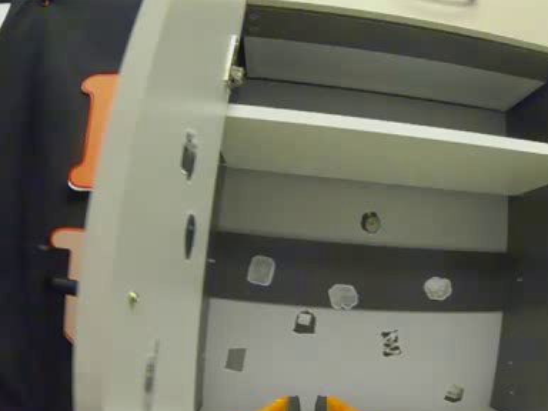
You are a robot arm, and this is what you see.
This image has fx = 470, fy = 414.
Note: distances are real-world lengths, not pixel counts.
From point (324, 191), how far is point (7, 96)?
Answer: I'd say 800 millimeters.
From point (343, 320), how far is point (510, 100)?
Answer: I'd say 514 millimeters.
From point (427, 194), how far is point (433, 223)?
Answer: I'd say 57 millimeters.
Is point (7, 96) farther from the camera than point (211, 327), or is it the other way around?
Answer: That's point (7, 96).
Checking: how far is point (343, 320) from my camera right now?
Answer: The depth is 739 millimeters.
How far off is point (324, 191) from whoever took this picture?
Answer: It's roughly 739 millimeters from the lens.
